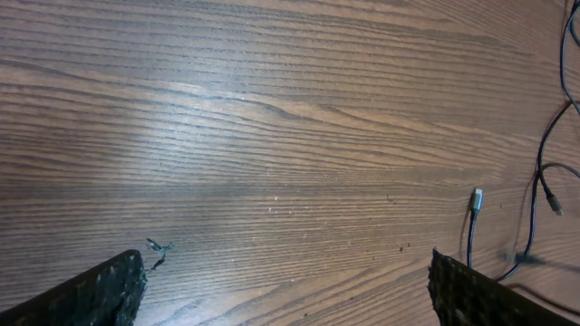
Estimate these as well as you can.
Pixel (149, 256) sits 8.3 in from the camera.
Pixel (260, 66) sits 9.4 in from the camera.
Pixel (292, 129) sits 10.1 in from the camera.
Pixel (407, 223) sits 13.2 in from the camera.
